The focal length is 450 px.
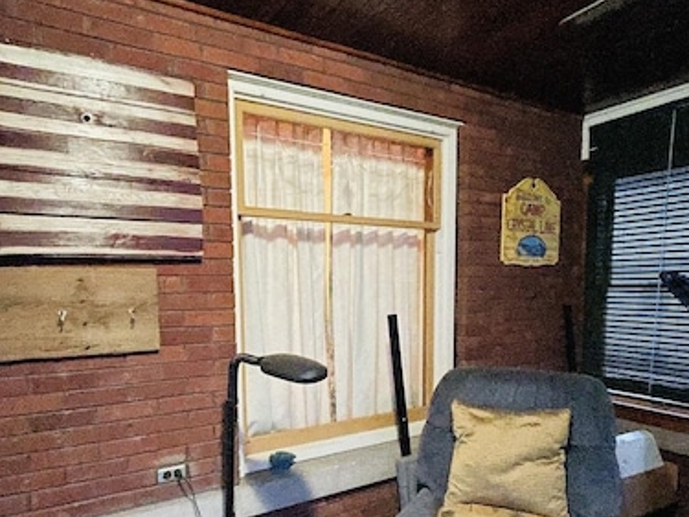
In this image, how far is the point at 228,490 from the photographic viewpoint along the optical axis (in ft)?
5.85

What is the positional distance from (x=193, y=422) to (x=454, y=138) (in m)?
2.35

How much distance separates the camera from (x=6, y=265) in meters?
1.72

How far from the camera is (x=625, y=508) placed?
2482 millimetres

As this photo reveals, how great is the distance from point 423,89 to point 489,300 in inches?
57.1

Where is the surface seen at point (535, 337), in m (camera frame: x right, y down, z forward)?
(1.45, 0.64, 3.45)

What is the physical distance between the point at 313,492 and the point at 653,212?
307 centimetres

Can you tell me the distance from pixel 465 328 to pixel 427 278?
17.3 inches

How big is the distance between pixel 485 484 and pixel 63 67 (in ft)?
7.96

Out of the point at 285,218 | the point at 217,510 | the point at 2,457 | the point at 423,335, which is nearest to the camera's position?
the point at 2,457

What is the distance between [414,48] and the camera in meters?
2.72

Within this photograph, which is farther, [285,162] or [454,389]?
[285,162]

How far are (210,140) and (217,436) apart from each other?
143cm

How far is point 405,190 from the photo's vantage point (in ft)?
9.77

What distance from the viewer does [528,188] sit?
342 cm

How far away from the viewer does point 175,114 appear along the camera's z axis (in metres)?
2.11

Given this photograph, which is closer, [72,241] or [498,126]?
[72,241]

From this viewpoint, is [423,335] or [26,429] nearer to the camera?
[26,429]

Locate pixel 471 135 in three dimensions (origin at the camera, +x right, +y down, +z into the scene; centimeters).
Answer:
(82, -77, 316)

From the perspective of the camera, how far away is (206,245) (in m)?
2.17

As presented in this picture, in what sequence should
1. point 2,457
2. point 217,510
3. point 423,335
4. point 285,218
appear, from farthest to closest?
point 423,335, point 285,218, point 217,510, point 2,457

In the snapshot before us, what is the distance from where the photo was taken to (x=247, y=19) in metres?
2.35

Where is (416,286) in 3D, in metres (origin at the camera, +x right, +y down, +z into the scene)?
(0.47, 0.21, 3.00)
